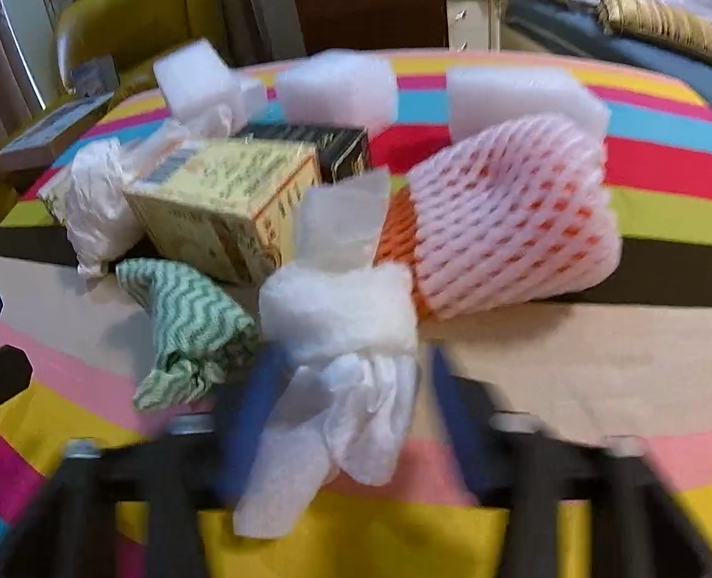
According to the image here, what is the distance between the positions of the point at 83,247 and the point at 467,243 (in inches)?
8.48

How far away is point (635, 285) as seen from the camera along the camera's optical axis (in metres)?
0.148

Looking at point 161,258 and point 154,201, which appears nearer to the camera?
point 154,201

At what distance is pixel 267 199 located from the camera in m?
0.142

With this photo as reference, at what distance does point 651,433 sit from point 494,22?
1.663m

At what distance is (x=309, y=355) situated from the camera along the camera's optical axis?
0.362ft

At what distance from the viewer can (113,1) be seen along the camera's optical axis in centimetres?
95.2

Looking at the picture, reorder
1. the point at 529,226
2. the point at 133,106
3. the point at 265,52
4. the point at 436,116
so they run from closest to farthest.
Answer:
the point at 529,226 → the point at 436,116 → the point at 133,106 → the point at 265,52

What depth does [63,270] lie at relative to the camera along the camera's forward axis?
0.740 feet

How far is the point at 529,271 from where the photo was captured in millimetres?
129

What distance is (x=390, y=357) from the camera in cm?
11.1

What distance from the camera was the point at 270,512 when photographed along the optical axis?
10.0 centimetres

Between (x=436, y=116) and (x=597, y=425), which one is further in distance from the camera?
(x=436, y=116)

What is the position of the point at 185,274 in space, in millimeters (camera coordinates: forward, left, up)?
(148, 70, 5)

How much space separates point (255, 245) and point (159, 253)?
0.332 feet

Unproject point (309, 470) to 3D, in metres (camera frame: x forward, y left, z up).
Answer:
(0.102, 0.013, -0.053)

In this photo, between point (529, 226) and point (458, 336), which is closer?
point (529, 226)

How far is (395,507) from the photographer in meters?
0.114

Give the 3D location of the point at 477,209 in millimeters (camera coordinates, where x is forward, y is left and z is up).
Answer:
(143, -48, 31)

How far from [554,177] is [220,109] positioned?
7.48 inches

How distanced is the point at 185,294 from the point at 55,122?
4.211ft

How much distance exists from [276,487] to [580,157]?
156mm

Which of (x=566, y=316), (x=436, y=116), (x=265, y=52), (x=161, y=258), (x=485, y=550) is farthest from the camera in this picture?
(x=265, y=52)
